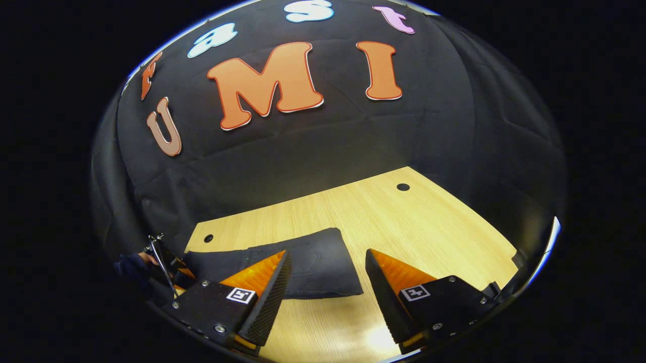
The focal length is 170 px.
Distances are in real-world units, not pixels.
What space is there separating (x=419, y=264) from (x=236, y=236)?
631 mm

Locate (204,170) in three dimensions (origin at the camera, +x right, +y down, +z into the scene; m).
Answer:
(-0.505, -0.072, 0.541)

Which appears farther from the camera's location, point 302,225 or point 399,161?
point 399,161

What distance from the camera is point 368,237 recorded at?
0.440 meters

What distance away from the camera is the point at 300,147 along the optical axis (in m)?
0.568

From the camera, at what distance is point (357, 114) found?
524 mm

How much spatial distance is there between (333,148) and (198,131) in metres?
0.544

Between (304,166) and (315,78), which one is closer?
(315,78)

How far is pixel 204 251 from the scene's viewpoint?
1.556 feet

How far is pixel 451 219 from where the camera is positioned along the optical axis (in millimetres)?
395

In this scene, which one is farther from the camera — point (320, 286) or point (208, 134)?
point (208, 134)

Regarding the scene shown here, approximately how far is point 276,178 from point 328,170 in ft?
0.696

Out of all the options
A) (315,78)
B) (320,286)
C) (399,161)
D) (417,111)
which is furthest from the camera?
(399,161)

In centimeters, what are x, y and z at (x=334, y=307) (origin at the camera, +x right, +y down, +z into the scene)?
(2.4, 31.3, 26.5)

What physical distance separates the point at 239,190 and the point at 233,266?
0.365 meters

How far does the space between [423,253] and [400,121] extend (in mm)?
563

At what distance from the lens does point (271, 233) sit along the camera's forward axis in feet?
1.760

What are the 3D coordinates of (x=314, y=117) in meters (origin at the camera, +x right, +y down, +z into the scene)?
(-0.032, -0.265, 0.505)

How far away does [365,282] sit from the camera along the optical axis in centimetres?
31.3

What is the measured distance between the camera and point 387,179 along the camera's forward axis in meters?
0.695

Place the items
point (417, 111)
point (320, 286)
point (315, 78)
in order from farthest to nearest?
point (417, 111)
point (315, 78)
point (320, 286)

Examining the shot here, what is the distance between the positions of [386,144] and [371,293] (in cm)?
61.1

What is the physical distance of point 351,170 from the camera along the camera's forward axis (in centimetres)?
67.3
